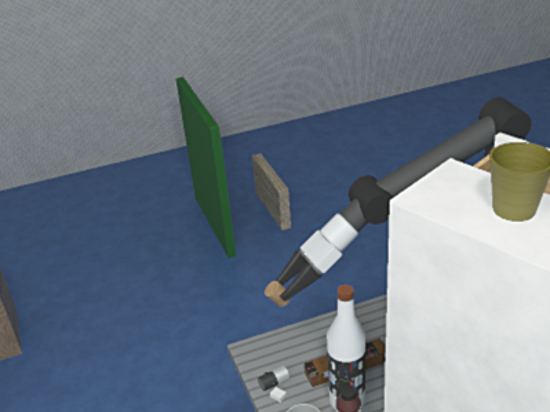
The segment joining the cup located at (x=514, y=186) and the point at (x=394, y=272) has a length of 0.8 feet.
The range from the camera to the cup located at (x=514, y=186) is 3.0 feet.
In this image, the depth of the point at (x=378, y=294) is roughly 9.6 feet.
